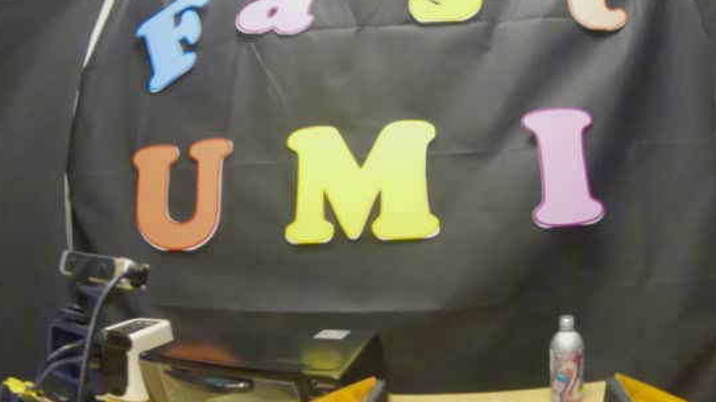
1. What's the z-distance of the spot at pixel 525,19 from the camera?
The spot at pixel 525,19 sits about 896mm away.
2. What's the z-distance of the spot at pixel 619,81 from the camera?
The spot at pixel 619,81 sits about 799mm away.
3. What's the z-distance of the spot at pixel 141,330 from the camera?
The spot at pixel 141,330 sits about 844mm away.
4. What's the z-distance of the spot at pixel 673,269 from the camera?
The spot at pixel 673,269 sits about 728mm away.
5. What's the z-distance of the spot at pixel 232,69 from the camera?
The spot at pixel 232,69 sits about 1036mm away.
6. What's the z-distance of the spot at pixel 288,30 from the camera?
The spot at pixel 288,30 sits about 1030mm away.
